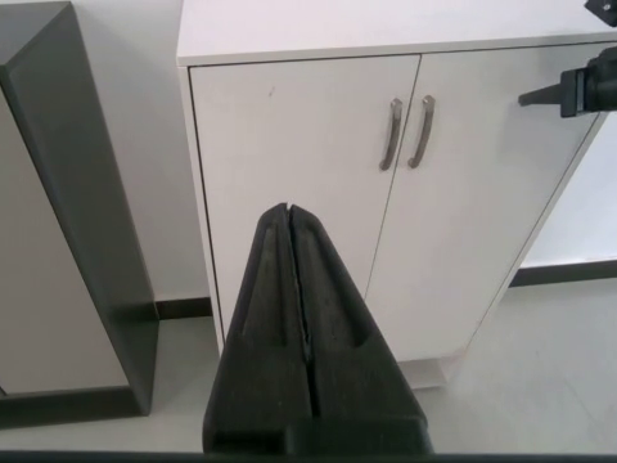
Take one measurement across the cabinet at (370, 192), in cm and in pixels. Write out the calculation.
Actual size ≈ 54.3 cm
Opposite edges: (197, 192), (558, 192)
Size in pixels = 558 - 197 = 361 px
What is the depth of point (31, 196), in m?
0.554
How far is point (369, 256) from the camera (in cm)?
68.7
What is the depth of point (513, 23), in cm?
51.1
